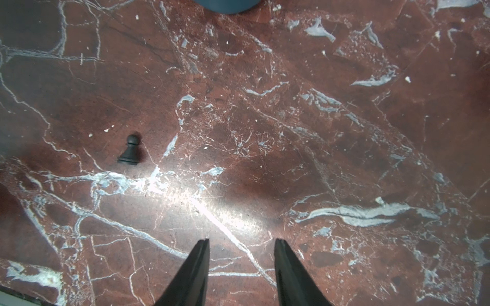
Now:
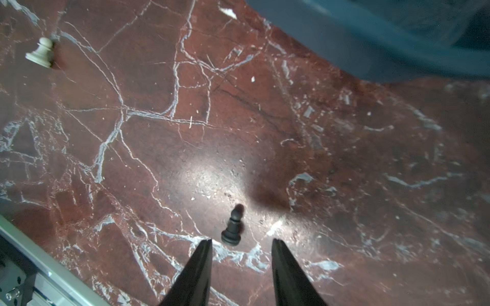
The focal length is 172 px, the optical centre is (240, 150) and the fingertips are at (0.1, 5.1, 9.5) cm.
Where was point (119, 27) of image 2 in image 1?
out of view
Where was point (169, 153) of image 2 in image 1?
[60, 92]
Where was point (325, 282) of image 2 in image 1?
[214, 186]
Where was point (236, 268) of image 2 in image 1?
[140, 196]
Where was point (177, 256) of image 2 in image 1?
[78, 200]
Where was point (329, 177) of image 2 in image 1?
[206, 95]
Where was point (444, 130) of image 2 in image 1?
[273, 52]
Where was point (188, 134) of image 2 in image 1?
[80, 70]
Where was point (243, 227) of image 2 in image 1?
[142, 154]
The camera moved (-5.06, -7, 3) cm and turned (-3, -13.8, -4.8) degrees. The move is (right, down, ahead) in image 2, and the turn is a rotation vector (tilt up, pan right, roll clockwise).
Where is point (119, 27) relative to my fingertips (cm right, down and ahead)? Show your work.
Same point in image 1: out of view, so can't triangulate
Estimated depth ≈ 14.7 cm
Right of the camera ≈ -10.4 cm
Down from the camera ≈ -9.8 cm
Offset = (right, down, depth) - fingertips = (-10.4, -9.8, 14.7) - (0.1, 5.1, 9.5) = (-10.5, -14.9, 5.2) cm
Between the fingers? no
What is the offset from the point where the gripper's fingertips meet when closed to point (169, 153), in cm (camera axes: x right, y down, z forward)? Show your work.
Same point in image 1: (60, 92)
Lens distortion: small
Without the rotation = (60, 92) rotated by (3, 13.8, 4.8) degrees = (133, 82)
Shift in y = 82 - 153 = -71 px
Pixels from centre = 82 - 150 = -68 px
Depth = (focal length * move down - pixels from centre * move ahead) / shift = (172 * (-7) - (-68) * 3) / (-71) = (-1204 - (-204)) / (-71) = -1000 / (-71) = 14.1 cm
Right of the camera = (x - centre x) * depth / focal length = (169 - 240) * 14.1 / 172 = -5.8 cm
Down from the camera = (y - centre y) * depth / focal length = (153 - 150) * 14.1 / 172 = 0.2 cm
Offset = (right, down, depth) - fingertips = (-5.8, 0.2, 14.1) - (0.1, 5.1, 9.5) = (-5.9, -4.9, 4.6) cm
Between the fingers? no
